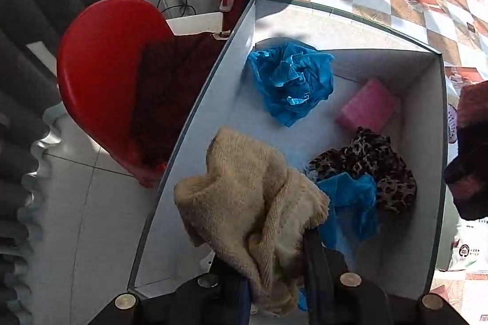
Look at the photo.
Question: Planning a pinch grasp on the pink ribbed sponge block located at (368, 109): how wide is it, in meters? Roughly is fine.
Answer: Roughly 0.05m.

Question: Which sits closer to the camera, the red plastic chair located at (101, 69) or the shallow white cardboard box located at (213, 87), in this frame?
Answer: The shallow white cardboard box.

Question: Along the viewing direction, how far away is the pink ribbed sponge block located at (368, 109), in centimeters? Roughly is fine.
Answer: Roughly 28cm.

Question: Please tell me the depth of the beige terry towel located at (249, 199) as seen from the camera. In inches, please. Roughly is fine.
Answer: Roughly 4in.

